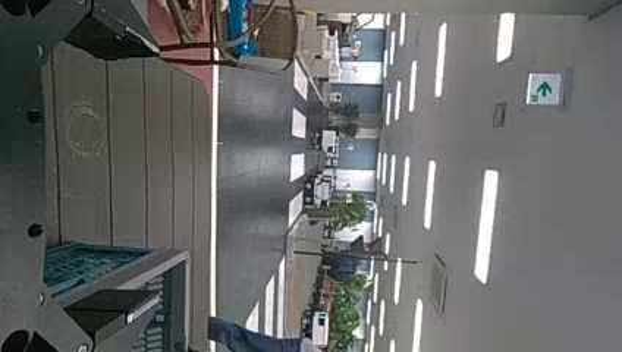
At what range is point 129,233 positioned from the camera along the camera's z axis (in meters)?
0.55

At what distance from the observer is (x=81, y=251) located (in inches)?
16.18

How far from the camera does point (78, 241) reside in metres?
0.45

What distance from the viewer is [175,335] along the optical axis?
40.4 centimetres

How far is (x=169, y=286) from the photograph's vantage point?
0.40 metres
